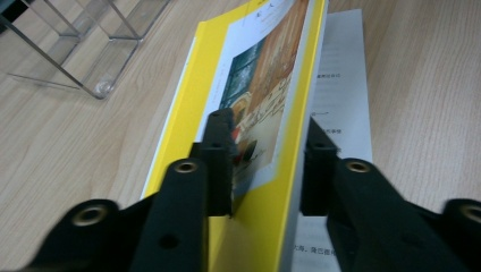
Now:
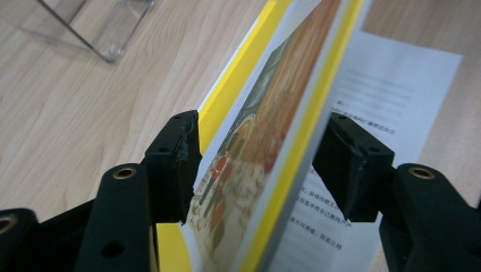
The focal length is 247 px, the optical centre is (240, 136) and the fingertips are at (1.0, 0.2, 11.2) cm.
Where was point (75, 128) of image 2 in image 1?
[61, 168]
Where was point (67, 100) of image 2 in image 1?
[54, 140]
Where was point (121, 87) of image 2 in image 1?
[111, 122]
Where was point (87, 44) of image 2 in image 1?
[78, 83]
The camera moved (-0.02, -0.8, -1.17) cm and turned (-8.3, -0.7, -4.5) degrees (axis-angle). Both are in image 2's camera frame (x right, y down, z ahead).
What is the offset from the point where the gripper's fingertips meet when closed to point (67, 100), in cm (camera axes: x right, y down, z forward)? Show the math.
In image 1: (54, 140)
Lens distortion: small
Without the rotation = (54, 140) rotated by (8.3, 0.7, 4.5) degrees = (58, 90)
Shift in y = 90 − 100 = -10 px
Pixels from centre = 90 − 136 = -46 px
Depth = (focal length × move down − pixels from centre × move ahead) / shift = (247 × (-0.8) − (-46) × (-1.17)) / (-10) = (-197.6 − 53.82) / (-10) = -251.42 / (-10) = 25.1 cm
Right of the camera ≈ -17.8 cm
Down from the camera ≈ -3.7 cm
From the fingertips = (right, down, depth) − fingertips = (-17.8, -3.7, 25.1) − (1.0, 0.2, 11.2) = (-18.8, -3.9, 13.9) cm
If I closed now, would that point be between the fingertips? no
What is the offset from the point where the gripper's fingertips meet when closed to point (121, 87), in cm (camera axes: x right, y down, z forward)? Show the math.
In image 1: (111, 122)
Lens distortion: small
Without the rotation = (111, 122) rotated by (8.3, 0.7, 4.5) degrees = (115, 76)
Shift in y = 76 − 87 = -11 px
Pixels from centre = 76 − 136 = -60 px
Depth = (focal length × move down − pixels from centre × move ahead) / shift = (247 × (-0.8) − (-60) × (-1.17)) / (-11) = (-197.6 − 70.2) / (-11) = -267.8 / (-11) = 24.3 cm
Right of the camera = (x − centre x) × depth / focal length = (121 − 240) × 24.3 / 247 = -11.7 cm
Down from the camera = (y − centre y) × depth / focal length = (87 − 136) × 24.3 / 247 = -4.8 cm
From the fingertips = (right, down, depth) − fingertips = (-11.7, -4.8, 24.3) − (1.0, 0.2, 11.2) = (-12.7, -5.0, 13.1) cm
If I closed now, would that point be between the fingertips? no
